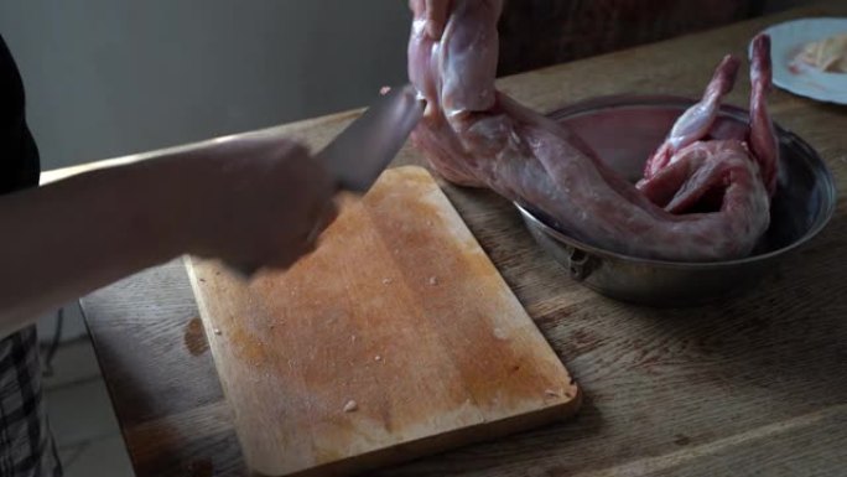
(1) Guess the length of the metal bowl rim seen at <689, 102>. Answer in cm.
Solution: 30
(2) Can u tell how long the stainless steel bowl seen at <681, 279> is
Answer in cm.
Solution: 27
(3) The knife seen at <365, 146> width (cm)?
Solution: 4
(4) Distance from the metal bowl rim seen at <689, 102> to the knife seen at <365, 146> (cm)?
Solution: 37
